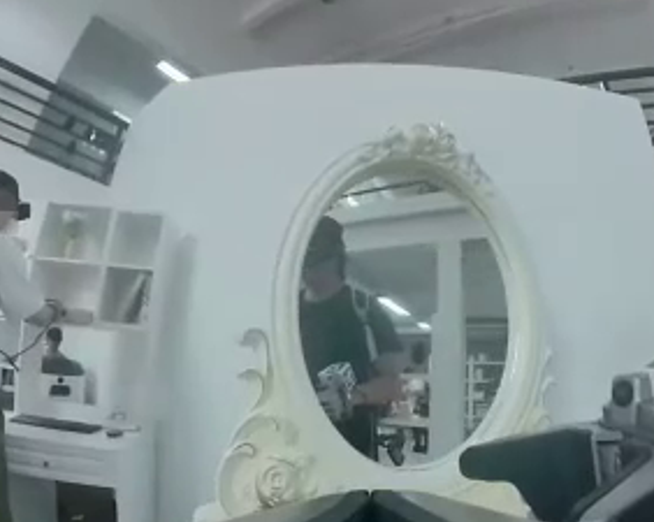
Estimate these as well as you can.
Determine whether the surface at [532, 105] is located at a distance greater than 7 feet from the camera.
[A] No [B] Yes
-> A
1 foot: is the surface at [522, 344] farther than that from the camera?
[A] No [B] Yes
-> B
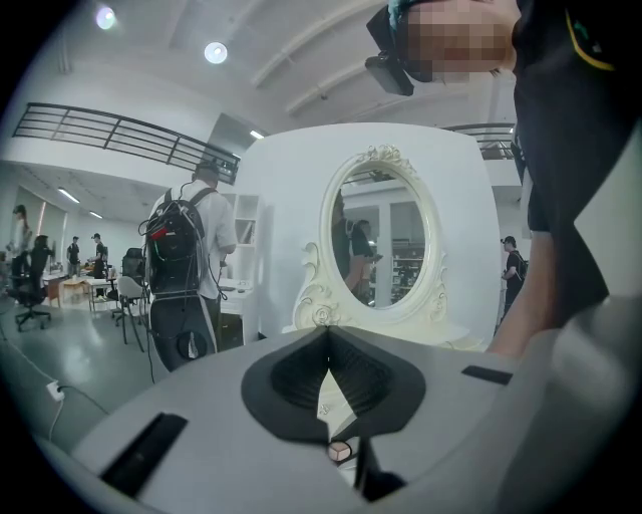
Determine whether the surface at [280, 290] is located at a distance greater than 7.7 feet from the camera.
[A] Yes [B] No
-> B
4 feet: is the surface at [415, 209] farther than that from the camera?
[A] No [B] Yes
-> A
